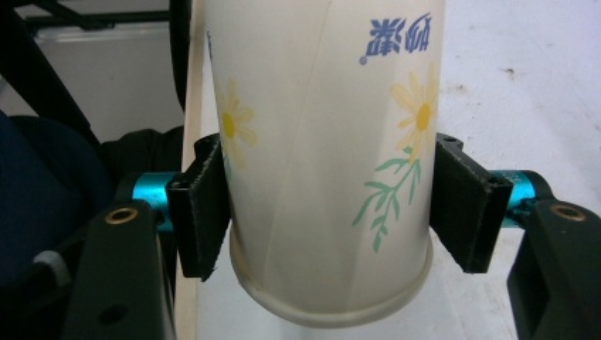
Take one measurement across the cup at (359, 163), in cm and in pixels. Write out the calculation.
True size ≈ 5.6 cm
Edges: (224, 163), (433, 163)
Apparent size = 433 - 224 = 209 px
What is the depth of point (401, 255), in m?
0.08
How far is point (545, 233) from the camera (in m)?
0.06
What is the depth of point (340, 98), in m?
0.07
